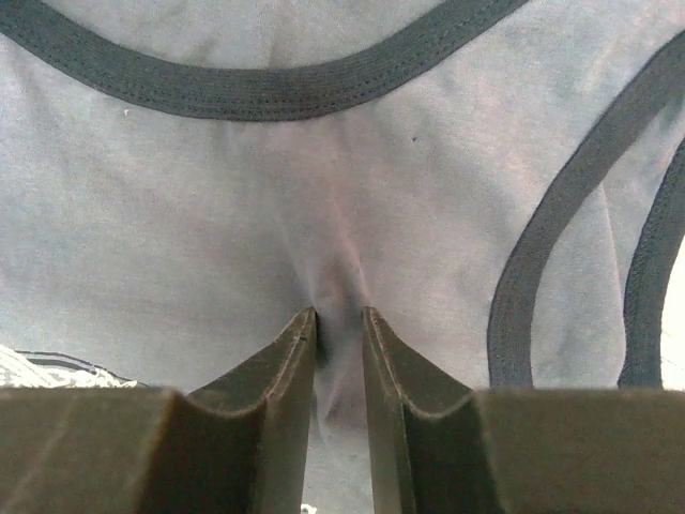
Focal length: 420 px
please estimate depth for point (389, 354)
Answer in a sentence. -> Point (389, 354) sits 3.8 inches from the camera.
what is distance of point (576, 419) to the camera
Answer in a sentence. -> The camera sees point (576, 419) at a depth of 1.3 inches.
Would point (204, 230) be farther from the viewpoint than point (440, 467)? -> yep
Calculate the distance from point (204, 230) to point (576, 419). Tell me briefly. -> Straight-line distance, point (204, 230) to point (576, 419): 5.1 inches.
